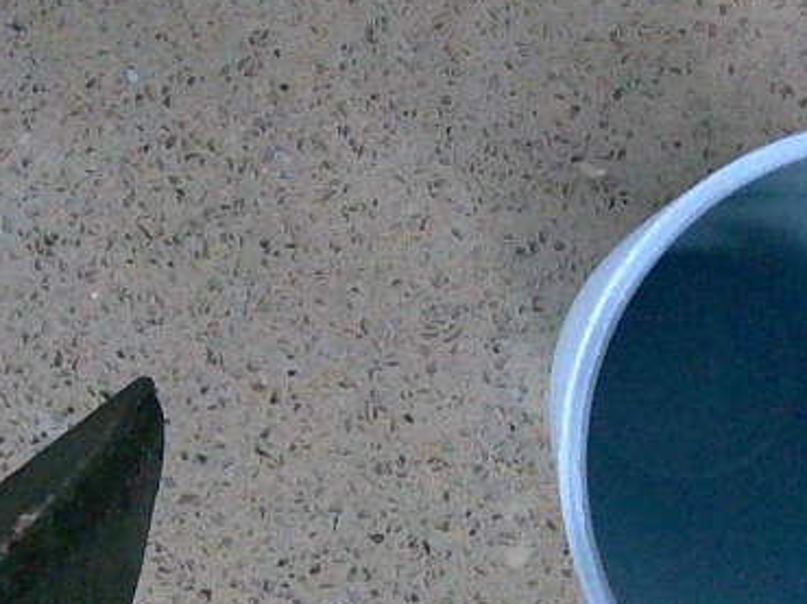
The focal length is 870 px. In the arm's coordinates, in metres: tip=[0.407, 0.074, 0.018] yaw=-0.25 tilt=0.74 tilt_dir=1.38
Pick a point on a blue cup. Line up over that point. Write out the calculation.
Blue cup: pixel (716, 328)
Going straight down, the gripper lands at: (484, 415)
Gap right in the picture ≈ 0.053 m
Gap up in the picture ≈ 0.021 m
Picture right, in the arm's axes = (cos(yaw), sin(yaw)) = (cos(-0.25), sin(-0.25)) = (0.969, -0.247)
Picture up, in the arm's axes = (-sin(yaw), cos(yaw)) = (0.247, 0.969)
Move = gap right * picture right + gap up * picture up = 0.053 * (0.969, -0.247) + 0.021 * (0.247, 0.969) = (0.057, 0.007) m
Target = tip + move = (0.407, 0.074) + (0.057, 0.007) = (0.464, 0.081) m
Length of the move = sqrt(0.057^2 + 0.007^2) = 0.057 m
Lined up to begin with (within 0.02 m)? 0.057 >= 0.02, so no
